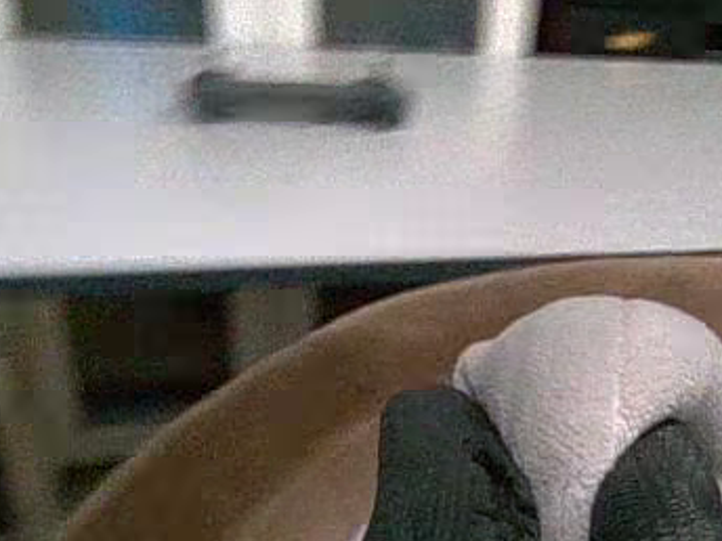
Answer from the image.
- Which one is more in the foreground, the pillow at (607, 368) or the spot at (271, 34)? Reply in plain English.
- The pillow at (607, 368) is the nearer one.
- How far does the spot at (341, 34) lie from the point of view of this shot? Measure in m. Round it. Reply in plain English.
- The spot at (341, 34) sits about 1.11 m away.
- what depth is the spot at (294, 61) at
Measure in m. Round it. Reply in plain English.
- It's about 1.02 m away.
